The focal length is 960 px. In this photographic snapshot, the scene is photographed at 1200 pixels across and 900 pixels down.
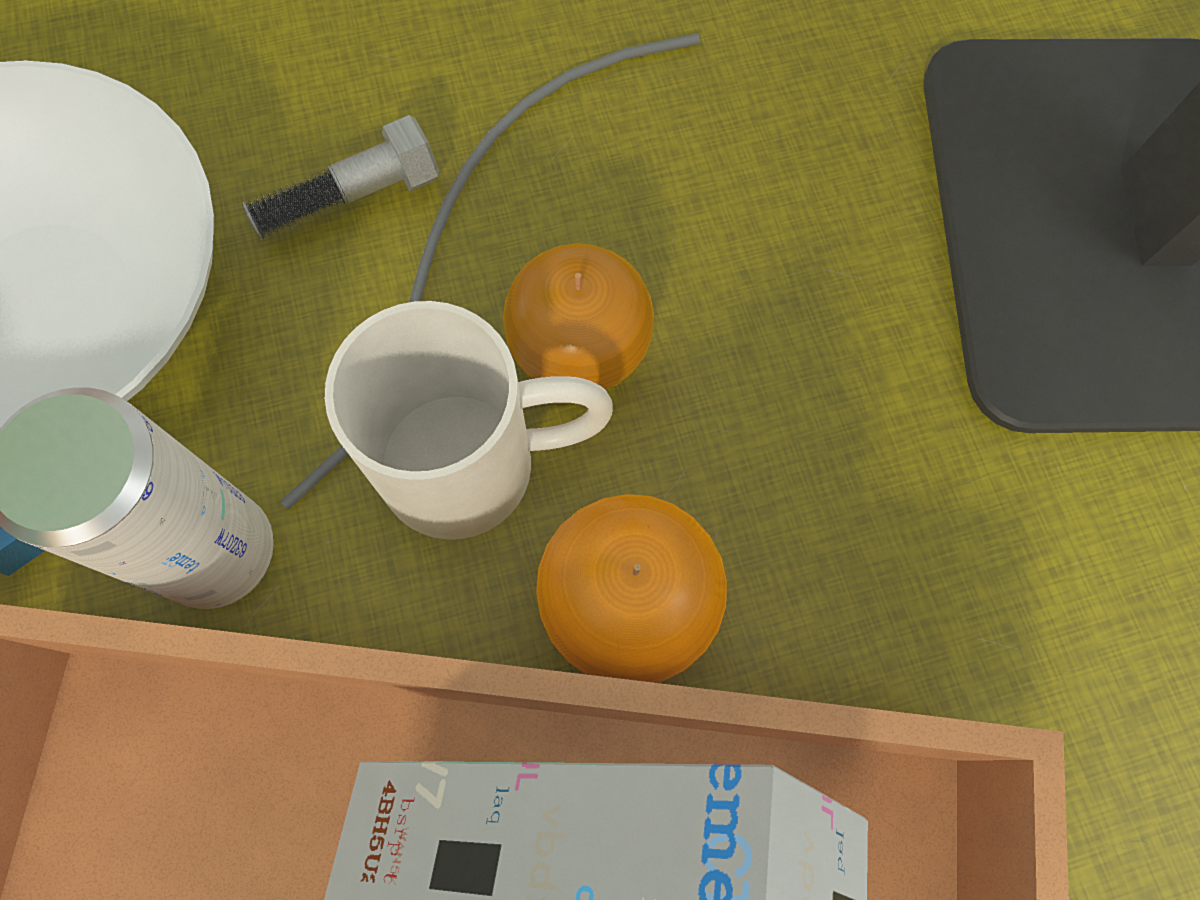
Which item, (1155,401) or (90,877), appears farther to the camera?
(1155,401)

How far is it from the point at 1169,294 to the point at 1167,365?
3.8 cm

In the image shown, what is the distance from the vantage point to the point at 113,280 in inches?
18.27

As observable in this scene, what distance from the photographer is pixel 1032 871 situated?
0.33m

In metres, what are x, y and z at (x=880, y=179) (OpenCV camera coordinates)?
(0.144, -0.139, 0.493)

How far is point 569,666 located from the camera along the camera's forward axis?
0.41 meters

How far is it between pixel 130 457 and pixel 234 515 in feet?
0.26

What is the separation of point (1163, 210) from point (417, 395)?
0.36m

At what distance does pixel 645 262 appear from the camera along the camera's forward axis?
1.562 ft

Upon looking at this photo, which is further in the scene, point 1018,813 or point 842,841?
point 1018,813

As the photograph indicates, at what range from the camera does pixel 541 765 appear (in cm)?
28.3

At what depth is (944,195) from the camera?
1.581 feet

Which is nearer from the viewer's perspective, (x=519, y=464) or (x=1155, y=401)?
(x=519, y=464)

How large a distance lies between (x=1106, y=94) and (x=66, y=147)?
0.53 metres

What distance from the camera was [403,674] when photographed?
0.34 meters

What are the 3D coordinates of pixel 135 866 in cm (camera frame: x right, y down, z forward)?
(-18.6, 16.7, 38.5)

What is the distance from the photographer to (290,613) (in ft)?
1.38
